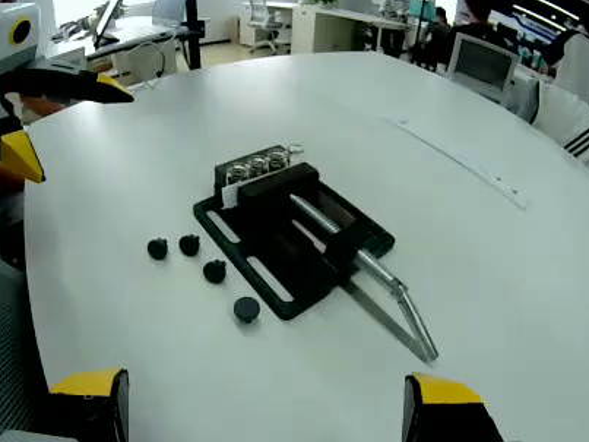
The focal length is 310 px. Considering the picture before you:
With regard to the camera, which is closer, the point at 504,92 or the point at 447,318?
the point at 447,318

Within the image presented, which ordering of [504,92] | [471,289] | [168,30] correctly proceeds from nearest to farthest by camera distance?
[471,289] < [168,30] < [504,92]

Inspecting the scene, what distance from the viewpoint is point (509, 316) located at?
229 mm

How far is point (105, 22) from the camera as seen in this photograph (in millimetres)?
569

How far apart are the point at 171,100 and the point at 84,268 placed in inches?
15.23

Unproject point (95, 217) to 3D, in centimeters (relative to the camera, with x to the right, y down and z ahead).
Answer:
(-20.3, -0.5, 27.1)

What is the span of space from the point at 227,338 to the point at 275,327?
1.39 inches

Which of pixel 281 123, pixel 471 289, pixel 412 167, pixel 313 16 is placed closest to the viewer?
pixel 471 289

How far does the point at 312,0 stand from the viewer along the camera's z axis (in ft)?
10.787

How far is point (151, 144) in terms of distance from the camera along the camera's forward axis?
15.05 inches

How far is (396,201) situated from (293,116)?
9.10 inches

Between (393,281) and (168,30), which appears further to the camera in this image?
(168,30)

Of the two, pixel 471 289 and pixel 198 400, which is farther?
pixel 471 289

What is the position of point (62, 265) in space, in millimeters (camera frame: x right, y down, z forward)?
(-209, 40, 221)

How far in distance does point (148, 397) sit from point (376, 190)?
30.0 cm

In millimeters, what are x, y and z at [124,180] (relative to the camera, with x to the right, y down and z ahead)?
(-195, -48, 319)

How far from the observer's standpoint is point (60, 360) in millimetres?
161

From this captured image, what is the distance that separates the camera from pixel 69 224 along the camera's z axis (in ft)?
0.849

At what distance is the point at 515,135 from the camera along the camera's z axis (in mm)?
592

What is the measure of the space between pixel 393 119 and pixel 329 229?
0.366 m

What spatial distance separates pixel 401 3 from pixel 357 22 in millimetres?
639

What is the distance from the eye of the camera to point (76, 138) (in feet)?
1.289

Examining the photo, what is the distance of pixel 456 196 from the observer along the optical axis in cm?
35.6
